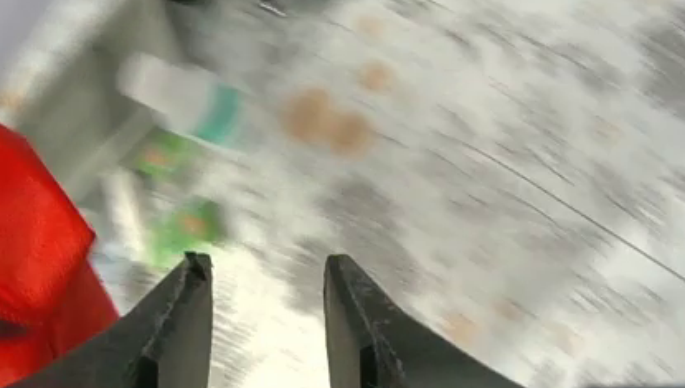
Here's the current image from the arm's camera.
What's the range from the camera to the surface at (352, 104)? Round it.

18 in from the camera.

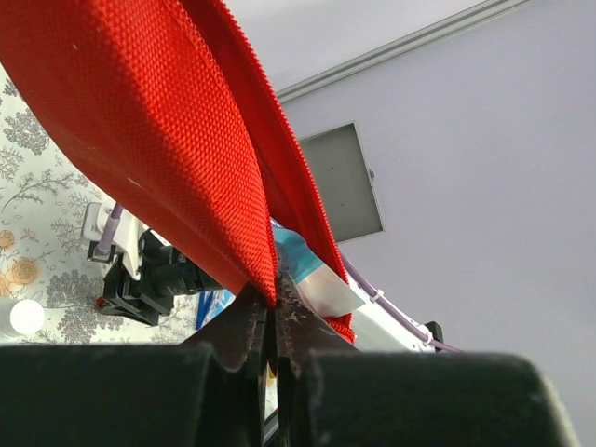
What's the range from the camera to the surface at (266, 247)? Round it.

4 in from the camera.

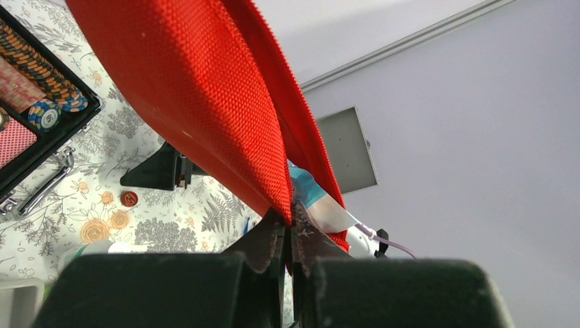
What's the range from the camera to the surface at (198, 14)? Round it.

3 in from the camera.

